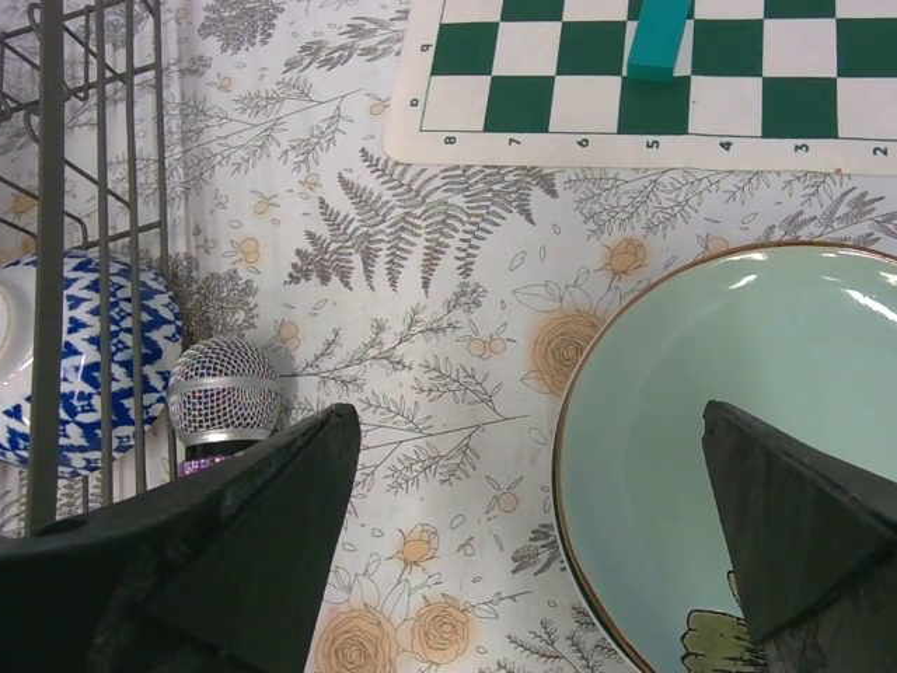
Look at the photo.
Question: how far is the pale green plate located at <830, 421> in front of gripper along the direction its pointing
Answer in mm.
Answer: 65mm

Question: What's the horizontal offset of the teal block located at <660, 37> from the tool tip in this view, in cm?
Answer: Right: 6.9cm

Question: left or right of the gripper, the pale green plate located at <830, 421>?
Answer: Right

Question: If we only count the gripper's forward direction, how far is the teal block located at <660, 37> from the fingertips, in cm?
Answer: 25.0cm

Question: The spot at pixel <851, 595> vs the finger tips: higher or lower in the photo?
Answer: Lower

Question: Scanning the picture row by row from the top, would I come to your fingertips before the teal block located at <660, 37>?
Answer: No

